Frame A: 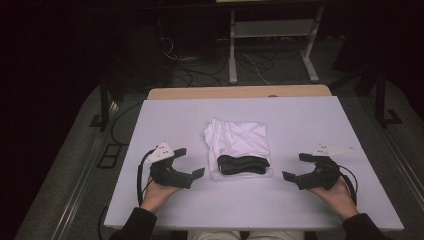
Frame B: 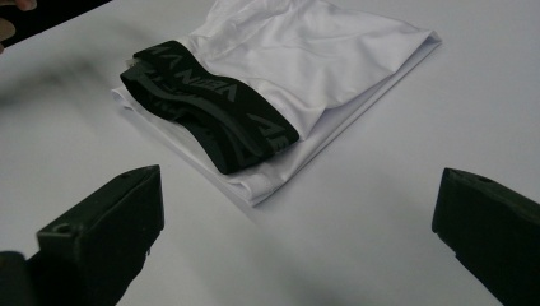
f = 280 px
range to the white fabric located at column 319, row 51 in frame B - 10 inches.
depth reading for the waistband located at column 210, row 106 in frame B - 7 inches.
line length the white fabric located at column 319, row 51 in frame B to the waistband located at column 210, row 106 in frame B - 5 inches.
